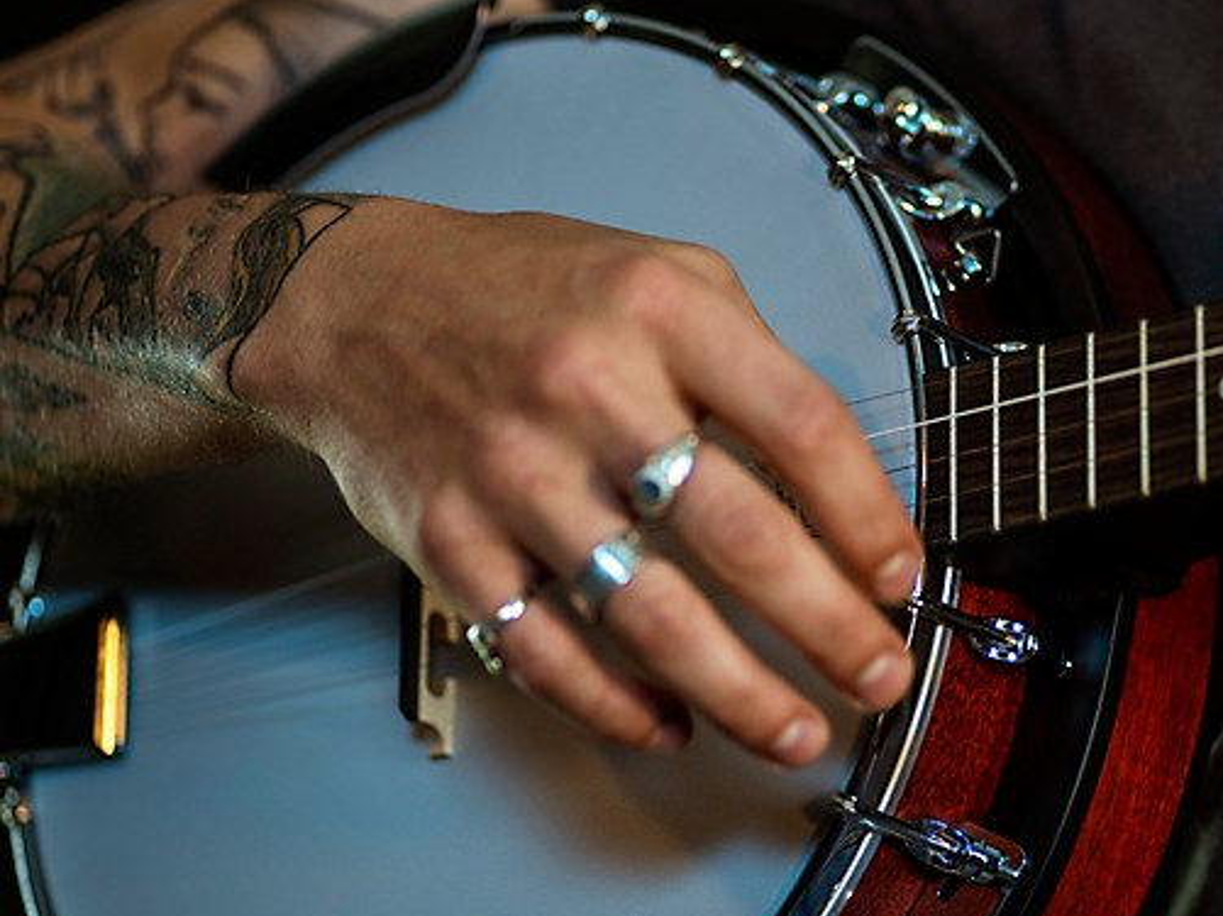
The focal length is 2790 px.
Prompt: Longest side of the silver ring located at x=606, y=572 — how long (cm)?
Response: 2.0 centimetres

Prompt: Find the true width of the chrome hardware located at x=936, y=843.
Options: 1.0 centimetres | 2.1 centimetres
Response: 1.0 centimetres

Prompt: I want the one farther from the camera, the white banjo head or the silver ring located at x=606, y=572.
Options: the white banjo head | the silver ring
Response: the white banjo head

